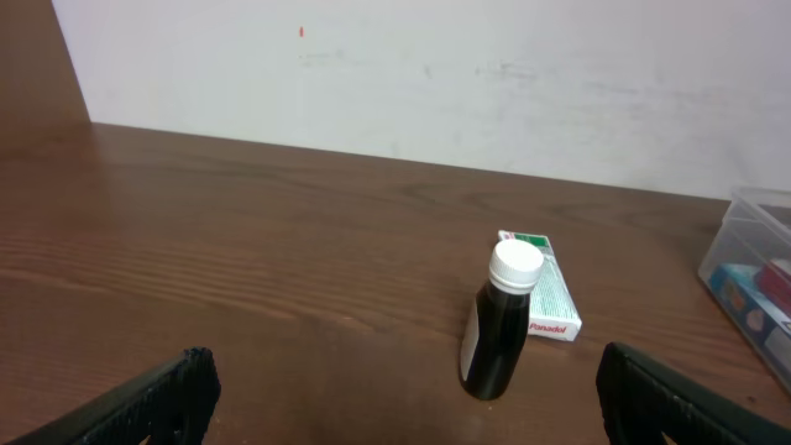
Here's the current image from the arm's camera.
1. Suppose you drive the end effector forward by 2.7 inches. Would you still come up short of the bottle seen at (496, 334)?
Yes.
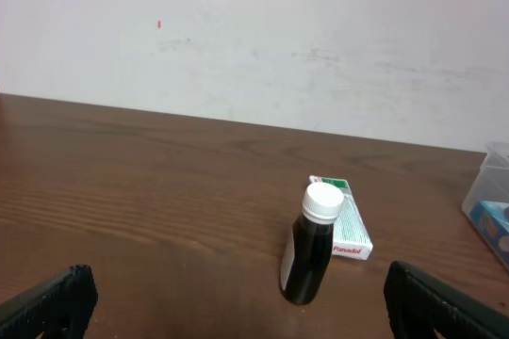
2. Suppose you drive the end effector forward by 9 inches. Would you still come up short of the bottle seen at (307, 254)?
No.
